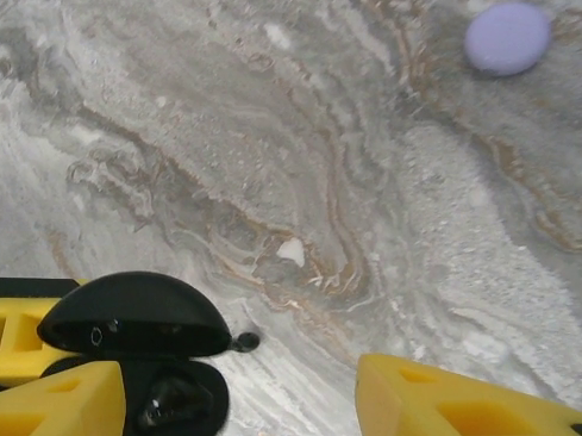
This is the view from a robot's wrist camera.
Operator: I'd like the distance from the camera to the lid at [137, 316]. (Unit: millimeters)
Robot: The lid at [137, 316] lies at roughly 108 mm from the camera.
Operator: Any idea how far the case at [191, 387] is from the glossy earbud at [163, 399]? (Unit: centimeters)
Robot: A straight line from the case at [191, 387] to the glossy earbud at [163, 399] would be 0.7 cm long.
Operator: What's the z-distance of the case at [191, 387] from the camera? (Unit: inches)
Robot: The case at [191, 387] lies at roughly 4.5 in from the camera.
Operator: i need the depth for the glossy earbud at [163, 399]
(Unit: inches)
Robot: The glossy earbud at [163, 399] appears at a camera distance of 4.4 in.
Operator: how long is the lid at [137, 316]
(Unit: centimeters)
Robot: The longest side of the lid at [137, 316] is approximately 4.1 cm.
